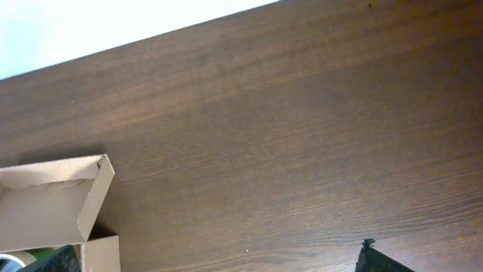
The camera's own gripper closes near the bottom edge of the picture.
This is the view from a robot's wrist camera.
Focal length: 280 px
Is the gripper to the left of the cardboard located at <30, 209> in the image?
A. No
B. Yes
A
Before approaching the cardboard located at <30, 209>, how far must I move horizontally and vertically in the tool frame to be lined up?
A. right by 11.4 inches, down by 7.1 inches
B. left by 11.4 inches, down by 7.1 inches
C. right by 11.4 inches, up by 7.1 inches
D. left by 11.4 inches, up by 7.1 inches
B
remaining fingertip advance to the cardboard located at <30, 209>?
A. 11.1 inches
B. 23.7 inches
A
